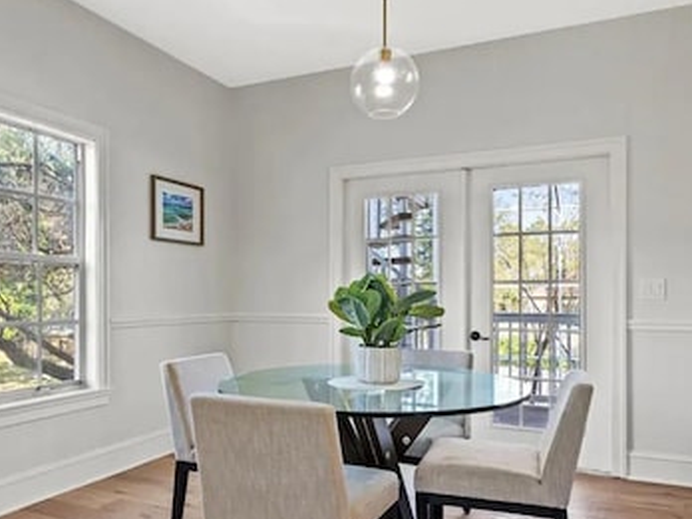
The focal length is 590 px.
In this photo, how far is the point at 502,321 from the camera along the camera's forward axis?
148 inches

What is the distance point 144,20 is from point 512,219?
2486 millimetres

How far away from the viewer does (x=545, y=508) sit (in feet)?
5.88

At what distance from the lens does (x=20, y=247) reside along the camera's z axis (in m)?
2.97

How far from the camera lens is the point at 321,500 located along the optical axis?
1.45 meters

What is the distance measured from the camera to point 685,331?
10.9ft

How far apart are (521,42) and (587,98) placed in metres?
0.53

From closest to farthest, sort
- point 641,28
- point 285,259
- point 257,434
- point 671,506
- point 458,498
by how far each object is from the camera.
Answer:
point 257,434 → point 458,498 → point 671,506 → point 641,28 → point 285,259

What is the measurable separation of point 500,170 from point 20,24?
277cm

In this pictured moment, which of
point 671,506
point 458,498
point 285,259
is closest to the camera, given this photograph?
point 458,498

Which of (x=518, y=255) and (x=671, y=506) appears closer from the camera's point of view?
(x=671, y=506)

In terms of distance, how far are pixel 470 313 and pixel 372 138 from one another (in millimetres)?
1360

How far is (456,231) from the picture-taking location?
12.8 feet

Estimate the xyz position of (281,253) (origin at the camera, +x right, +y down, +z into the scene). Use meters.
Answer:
(-0.49, -0.03, 4.39)

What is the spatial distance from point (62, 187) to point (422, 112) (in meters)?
2.26

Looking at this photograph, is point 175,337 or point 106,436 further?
point 175,337

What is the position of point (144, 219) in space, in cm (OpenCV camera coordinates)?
(-127, -24, 369)

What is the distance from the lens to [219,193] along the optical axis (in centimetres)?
444

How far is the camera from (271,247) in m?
4.43

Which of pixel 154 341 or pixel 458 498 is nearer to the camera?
pixel 458 498

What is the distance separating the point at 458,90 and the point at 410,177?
611mm

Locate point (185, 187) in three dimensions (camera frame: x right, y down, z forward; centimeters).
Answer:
(-110, -48, 407)

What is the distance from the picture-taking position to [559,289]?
3.63m
